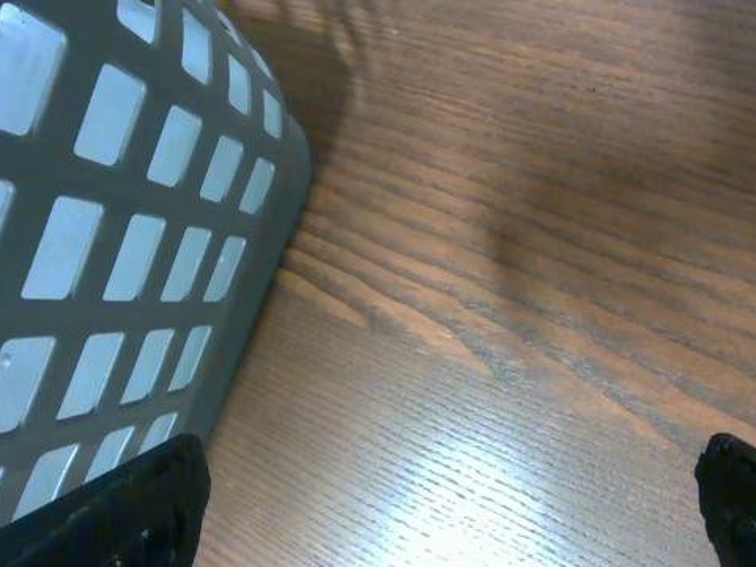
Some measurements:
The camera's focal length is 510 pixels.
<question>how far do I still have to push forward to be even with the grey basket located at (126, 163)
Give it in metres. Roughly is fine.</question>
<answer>0.05 metres</answer>
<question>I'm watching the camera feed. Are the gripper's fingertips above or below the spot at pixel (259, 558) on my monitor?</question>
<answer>above</answer>
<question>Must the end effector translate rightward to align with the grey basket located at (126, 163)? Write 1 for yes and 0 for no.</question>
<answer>0</answer>
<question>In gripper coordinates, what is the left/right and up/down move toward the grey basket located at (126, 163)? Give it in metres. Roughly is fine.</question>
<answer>left by 0.08 metres, then up by 0.04 metres</answer>
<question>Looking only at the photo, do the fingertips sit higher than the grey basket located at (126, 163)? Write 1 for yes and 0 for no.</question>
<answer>0</answer>
